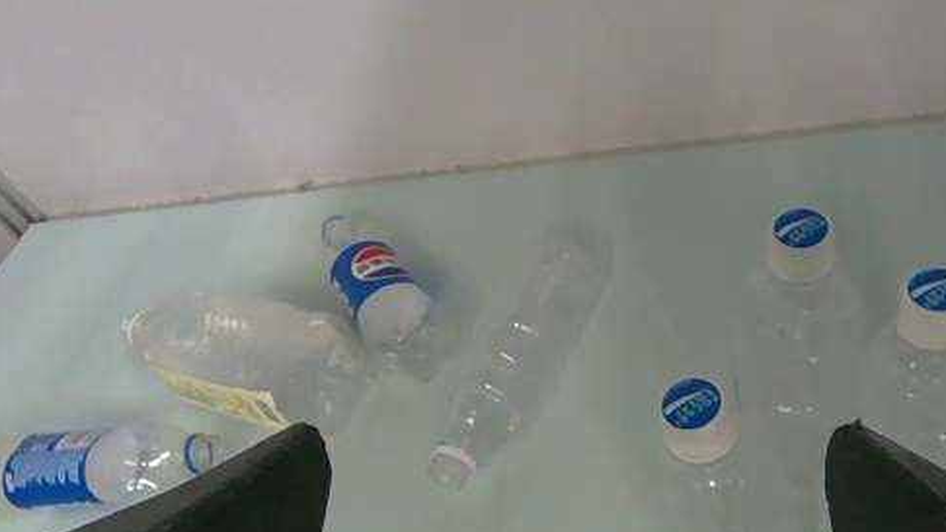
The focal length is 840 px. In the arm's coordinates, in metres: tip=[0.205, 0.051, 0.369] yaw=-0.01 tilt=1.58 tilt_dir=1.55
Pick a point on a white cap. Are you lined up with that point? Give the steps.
White cap: pixel (939, 304)
Where the gripper would land if lowered vertically: below the image
Gap right in the image ~ 0.114 m
Gap up in the image ~ 0.147 m
Image right, in the arm's axes = (cos(yaw), sin(yaw)) = (cos(-0.01), sin(-0.01)) = (1.000, -0.010)
Image up, in the arm's axes = (-sin(yaw), cos(yaw)) = (0.010, 1.000)
Move = gap right * image right + gap up * image up = 0.114 * (1.000, -0.010) + 0.147 * (0.010, 1.000) = (0.115, 0.146) m
Goal = tip + move = (0.205, 0.051) + (0.115, 0.146) = (0.320, 0.197) m
Distance to move = sqrt(0.115**2 + 0.146**2) = 0.186 m
Lined up (within 0.02 m)? 0.186 >= 0.02, so no
